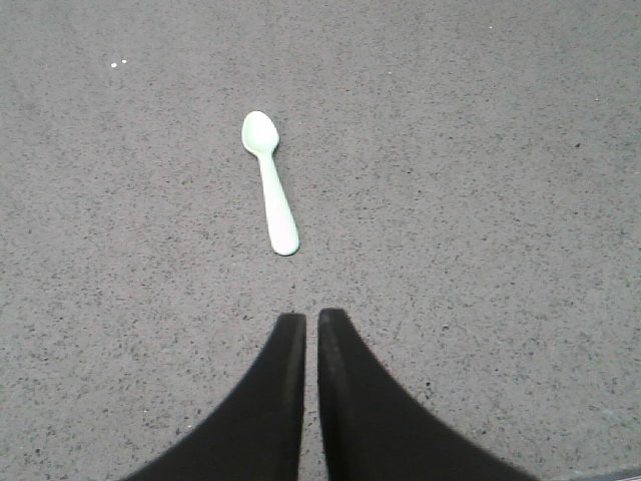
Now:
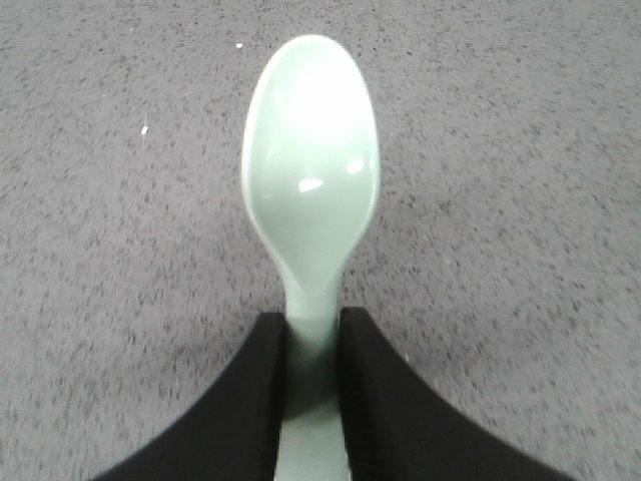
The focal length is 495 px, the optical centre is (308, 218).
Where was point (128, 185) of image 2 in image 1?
[216, 155]
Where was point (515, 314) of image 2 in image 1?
[484, 241]
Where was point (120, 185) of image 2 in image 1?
[211, 154]
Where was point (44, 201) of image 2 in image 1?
[159, 161]
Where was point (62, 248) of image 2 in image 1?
[167, 185]
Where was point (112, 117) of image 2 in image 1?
[211, 119]
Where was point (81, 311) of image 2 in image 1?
[174, 221]
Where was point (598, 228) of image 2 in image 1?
[547, 195]
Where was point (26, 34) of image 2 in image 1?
[162, 76]
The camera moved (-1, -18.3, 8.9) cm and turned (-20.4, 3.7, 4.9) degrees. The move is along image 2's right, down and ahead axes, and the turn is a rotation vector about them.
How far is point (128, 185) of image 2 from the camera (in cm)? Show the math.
In image 1: (216, 155)
Lens distortion: small
Corrected for the turn = (216, 155) rotated by (20.4, -3.7, -4.9) degrees = (155, -33)
Disparity in y = -33 - 185 = -218 px
Pixels from centre = -33 - 218 = -251 px
Depth = (focal length * move down - pixels from centre * move ahead) / disparity = (495 * (-18.3) - (-251) * 8.9) / (-218) = (-9058.5 - (-2233.9)) / (-218) = -6824.6 / (-218) = 31.3 cm
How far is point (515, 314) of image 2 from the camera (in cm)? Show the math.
In image 1: (484, 241)
Lens distortion: small
Corrected for the turn = (484, 241) rotated by (20.4, -3.7, -4.9) degrees = (450, 47)
Disparity in y = 47 - 314 = -267 px
Pixels from centre = 47 - 218 = -171 px
Depth = (focal length * move down - pixels from centre * move ahead) / disparity = (495 * (-18.3) - (-171) * 8.9) / (-267) = (-9058.5 - (-1521.9)) / (-267) = -7536.6 / (-267) = 28.2 cm
